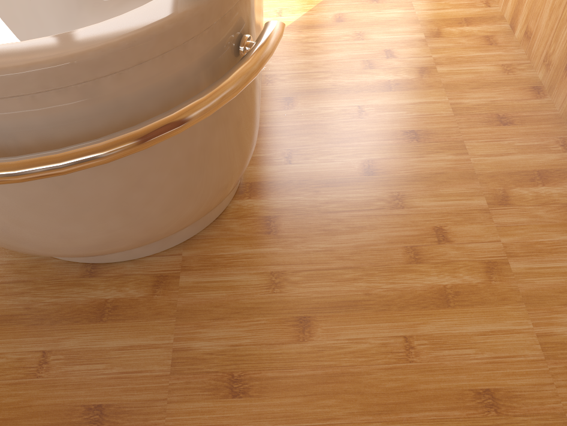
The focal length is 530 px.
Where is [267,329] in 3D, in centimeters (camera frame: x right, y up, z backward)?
(-4, -27, -124)

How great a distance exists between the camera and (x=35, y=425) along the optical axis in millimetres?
1109

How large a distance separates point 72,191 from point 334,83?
1.12 meters

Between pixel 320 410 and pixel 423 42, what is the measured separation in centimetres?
143

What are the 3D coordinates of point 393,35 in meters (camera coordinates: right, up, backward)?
(0.42, 0.67, -2.03)

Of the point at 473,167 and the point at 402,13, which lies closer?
the point at 473,167

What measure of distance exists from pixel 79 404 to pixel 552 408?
39.4 inches

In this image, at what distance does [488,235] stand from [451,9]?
1.14 m

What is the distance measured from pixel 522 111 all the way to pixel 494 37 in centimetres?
43

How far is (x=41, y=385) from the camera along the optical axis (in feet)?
3.82

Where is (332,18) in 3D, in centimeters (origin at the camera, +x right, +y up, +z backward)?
(19, 77, -211)

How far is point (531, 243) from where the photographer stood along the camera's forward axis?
1.39m

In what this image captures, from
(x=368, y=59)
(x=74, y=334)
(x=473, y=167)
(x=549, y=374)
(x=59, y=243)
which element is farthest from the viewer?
(x=368, y=59)

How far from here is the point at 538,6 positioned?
71.7 inches

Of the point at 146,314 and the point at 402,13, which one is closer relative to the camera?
the point at 146,314

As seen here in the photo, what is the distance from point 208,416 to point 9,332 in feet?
1.74

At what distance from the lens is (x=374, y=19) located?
2.10 metres

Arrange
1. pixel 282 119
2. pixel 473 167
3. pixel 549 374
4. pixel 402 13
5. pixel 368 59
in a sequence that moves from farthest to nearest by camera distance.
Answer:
pixel 402 13, pixel 368 59, pixel 282 119, pixel 473 167, pixel 549 374

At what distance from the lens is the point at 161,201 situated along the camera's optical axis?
108 centimetres

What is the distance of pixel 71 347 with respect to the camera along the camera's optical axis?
1.22m

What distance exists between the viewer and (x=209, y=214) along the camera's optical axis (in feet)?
4.67

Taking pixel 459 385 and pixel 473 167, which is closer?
pixel 459 385

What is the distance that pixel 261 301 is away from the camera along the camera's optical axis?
1.29m
